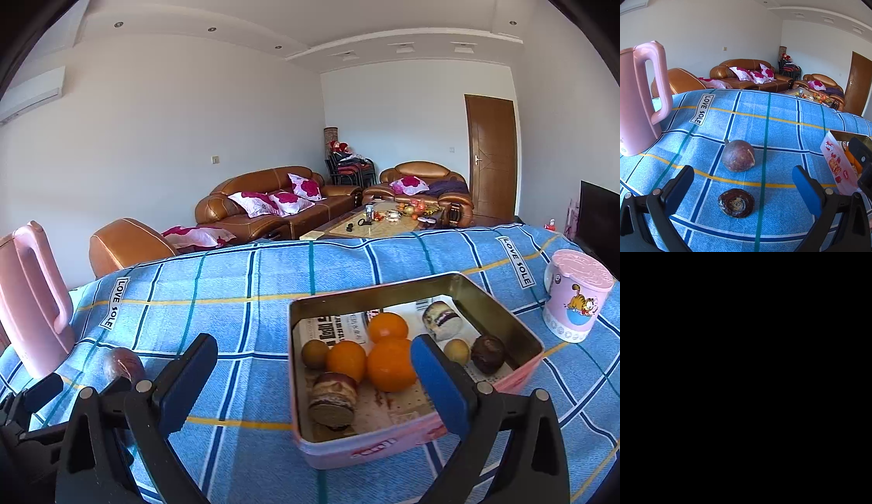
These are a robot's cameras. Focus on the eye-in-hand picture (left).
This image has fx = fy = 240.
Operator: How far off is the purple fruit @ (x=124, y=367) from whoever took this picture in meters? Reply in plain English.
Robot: In this image, the depth of the purple fruit @ (x=124, y=367) is roughly 0.16m.
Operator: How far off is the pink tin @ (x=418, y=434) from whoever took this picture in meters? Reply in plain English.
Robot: In this image, the depth of the pink tin @ (x=418, y=434) is roughly 0.11m.
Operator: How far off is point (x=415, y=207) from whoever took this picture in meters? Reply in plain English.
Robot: In this image, the depth of point (x=415, y=207) is roughly 1.75m.
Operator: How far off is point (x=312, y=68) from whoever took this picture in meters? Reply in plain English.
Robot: In this image, the depth of point (x=312, y=68) is roughly 3.26m.
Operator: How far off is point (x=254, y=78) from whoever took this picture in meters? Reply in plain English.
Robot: In this image, the depth of point (x=254, y=78) is roughly 2.43m.
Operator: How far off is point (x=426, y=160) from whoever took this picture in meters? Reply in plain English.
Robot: In this image, the depth of point (x=426, y=160) is roughly 3.36m.
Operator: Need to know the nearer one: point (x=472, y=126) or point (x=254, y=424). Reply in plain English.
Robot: Out of point (x=472, y=126) and point (x=254, y=424), closest to the camera is point (x=254, y=424).
